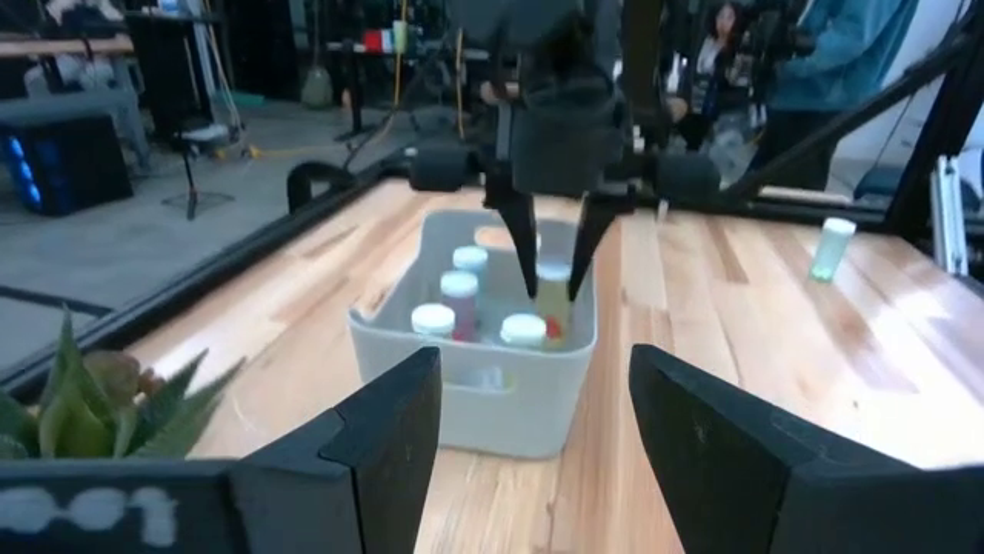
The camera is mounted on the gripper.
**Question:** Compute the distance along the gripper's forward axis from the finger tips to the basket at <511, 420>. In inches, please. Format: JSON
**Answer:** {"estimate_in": 6}

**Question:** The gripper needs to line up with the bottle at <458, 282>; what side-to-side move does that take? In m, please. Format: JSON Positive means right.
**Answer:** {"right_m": -0.04}

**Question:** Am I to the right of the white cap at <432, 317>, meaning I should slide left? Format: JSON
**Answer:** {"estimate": true}

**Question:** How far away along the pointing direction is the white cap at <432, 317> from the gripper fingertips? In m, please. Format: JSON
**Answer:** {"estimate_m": 0.21}

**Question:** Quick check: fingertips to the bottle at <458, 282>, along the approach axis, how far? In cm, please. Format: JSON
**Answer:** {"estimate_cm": 26}

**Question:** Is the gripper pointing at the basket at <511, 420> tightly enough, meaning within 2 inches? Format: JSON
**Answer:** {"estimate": false}

